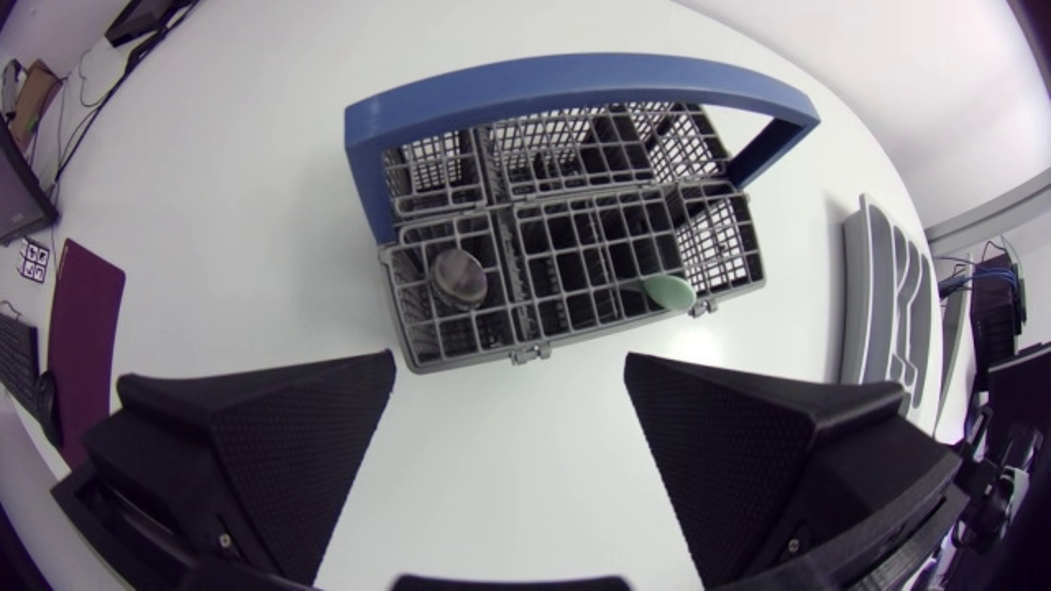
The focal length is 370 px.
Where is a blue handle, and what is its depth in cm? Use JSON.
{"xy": [575, 89], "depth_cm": 9.4}
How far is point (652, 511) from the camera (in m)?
0.27
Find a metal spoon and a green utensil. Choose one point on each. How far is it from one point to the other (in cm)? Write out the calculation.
Metal spoon: pixel (457, 278), depth ≈ 16.2 cm
Green utensil: pixel (672, 293), depth ≈ 16.2 cm
Offset across the image ≈ 9.9 cm
Depth offset = 16.2 − 16.2 = 0.0 cm
Straight-line distance = √(offset across the image² + depth offset²) = √(9.9² + 0.0²) = 9.9 cm
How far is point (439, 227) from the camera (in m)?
0.18
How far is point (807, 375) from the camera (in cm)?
30.9
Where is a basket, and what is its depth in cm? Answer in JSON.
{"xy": [559, 247], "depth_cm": 20.0}
